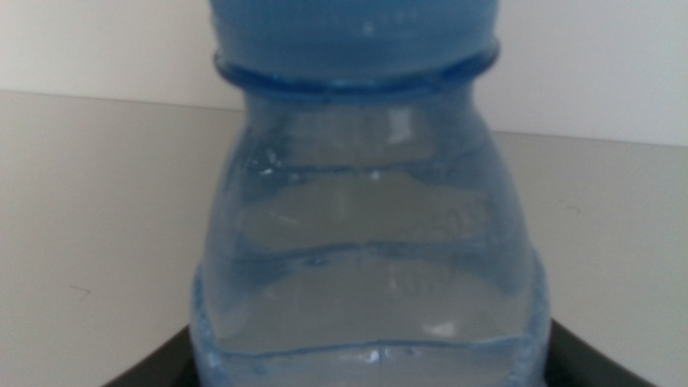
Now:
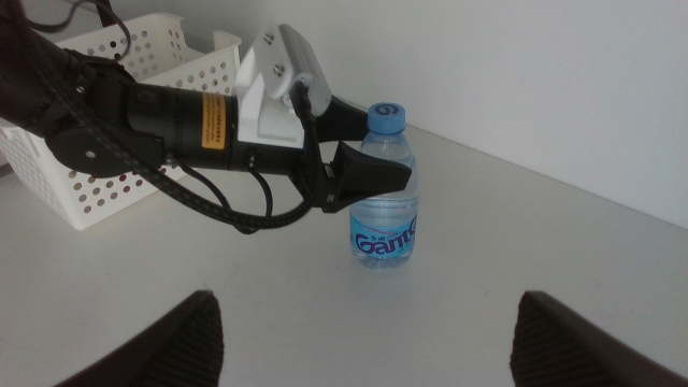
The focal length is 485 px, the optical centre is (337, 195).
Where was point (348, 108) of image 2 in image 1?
moved
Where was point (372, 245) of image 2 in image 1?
out of view
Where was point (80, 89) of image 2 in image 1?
moved
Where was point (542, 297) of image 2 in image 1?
on the gripper
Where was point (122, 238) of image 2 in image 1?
out of view
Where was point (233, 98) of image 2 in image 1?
moved
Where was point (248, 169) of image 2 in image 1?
moved
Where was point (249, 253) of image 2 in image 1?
out of view
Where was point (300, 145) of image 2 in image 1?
moved
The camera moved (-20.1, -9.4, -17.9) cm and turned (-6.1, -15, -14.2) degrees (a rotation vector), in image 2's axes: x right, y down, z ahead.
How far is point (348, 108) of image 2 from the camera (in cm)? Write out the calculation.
Match in image 1: it moved, so can't triangulate
Depth by eye ≈ 42.7 cm
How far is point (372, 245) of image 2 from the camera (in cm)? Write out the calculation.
Match in image 1: out of view, so can't triangulate
Depth by eye ≈ 46.7 cm
